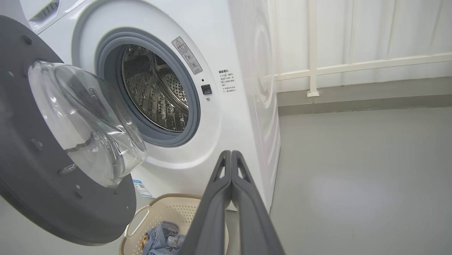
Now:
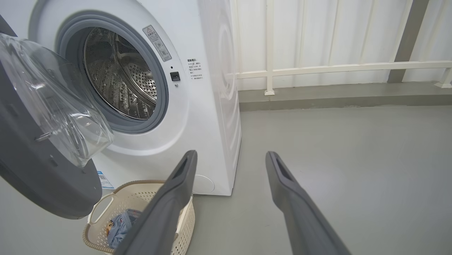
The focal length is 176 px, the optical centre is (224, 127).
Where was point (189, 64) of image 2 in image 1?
[221, 76]
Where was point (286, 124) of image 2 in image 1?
[334, 130]
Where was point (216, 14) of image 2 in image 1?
[251, 15]
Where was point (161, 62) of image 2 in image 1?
[191, 75]
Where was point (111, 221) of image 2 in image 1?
[146, 233]
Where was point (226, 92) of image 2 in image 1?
[264, 99]
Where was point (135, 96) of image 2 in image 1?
[173, 106]
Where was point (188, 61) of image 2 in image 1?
[220, 72]
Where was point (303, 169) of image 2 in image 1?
[358, 188]
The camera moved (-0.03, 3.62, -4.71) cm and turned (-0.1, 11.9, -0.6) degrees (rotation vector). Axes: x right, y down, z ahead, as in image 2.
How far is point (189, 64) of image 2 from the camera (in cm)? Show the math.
In image 1: (221, 76)
Lens distortion: small
Without the rotation = (221, 76) rotated by (0.1, -11.9, 0.6) degrees = (184, 74)
Shift in y = 74 - 64 = 10 px
Pixels from centre = 74 - 127 = -53 px
Depth = (focal length · move down - pixels from centre · move ahead) / shift = (176 · 3.62 - (-53) · (-4.71)) / 10 = (637.12 - 249.63) / 10 = 387.49 / 10 = 38.7 cm
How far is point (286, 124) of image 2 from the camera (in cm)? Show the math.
In image 1: (334, 130)
Lens distortion: small
Without the rotation = (334, 130) rotated by (0.1, -11.9, 0.6) degrees = (288, 130)
Shift in y = 130 - 124 = 6 px, too small to triangulate
Depth by eye ≈ 97.2 cm
